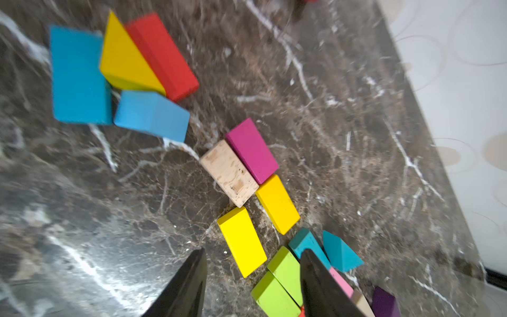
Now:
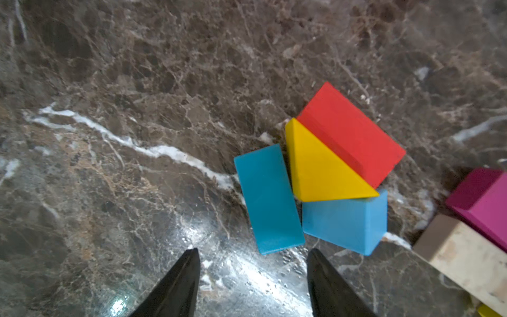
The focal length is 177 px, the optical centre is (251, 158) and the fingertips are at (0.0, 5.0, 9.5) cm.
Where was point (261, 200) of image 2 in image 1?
[70, 71]
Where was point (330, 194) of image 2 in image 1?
[127, 75]
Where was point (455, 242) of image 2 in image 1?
[217, 150]
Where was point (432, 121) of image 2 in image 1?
[227, 83]
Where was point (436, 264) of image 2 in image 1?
[204, 162]
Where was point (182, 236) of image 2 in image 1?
out of view
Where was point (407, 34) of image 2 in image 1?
[223, 25]
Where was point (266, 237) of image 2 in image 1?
[66, 104]
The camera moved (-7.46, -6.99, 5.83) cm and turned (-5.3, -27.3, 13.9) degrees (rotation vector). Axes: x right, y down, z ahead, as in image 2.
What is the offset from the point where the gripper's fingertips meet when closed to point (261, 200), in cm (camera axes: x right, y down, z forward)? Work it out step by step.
In image 1: (70, 71)
Lens distortion: small, but non-square pixels can throw off triangulation
Depth ≈ 10.8 cm
Right of the camera ≈ 0.6 cm
Down from the camera ≈ 2.4 cm
Offset = (right, down, depth) - fingertips = (0.6, 2.4, 10.8) - (0.0, 5.0, 9.5) = (0.6, -2.6, 1.3) cm
Would closing now pinch that exact spot? no
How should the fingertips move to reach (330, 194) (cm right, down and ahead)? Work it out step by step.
In image 1: (127, 75)
Lens distortion: small
With the camera's turn undone = (127, 75) rotated by (5.3, 27.3, -13.9) degrees = (210, 91)
Parallax in x = 210 - 330 = -120 px
Pixels from centre = 210 - 251 = -41 px
Depth = (focal length * move right - pixels from centre * move ahead) / parallax = (177 * (-7.46) - (-41) * 5.83) / (-120) = (-1320.42 - (-239.03)) / (-120) = -1081.39 / (-120) = 9.0 cm
Right of the camera = (x - centre x) * depth / focal length = (330 - 251) * 9.0 / 177 = 4.0 cm
Down from the camera = (y - centre y) * depth / focal length = (194 - 158) * 9.0 / 177 = 1.8 cm
Offset = (right, down, depth) - fingertips = (4.0, 1.8, 9.0) - (0.0, 5.0, 9.5) = (4.0, -3.2, -0.5) cm
Would closing now pinch that exact spot? no
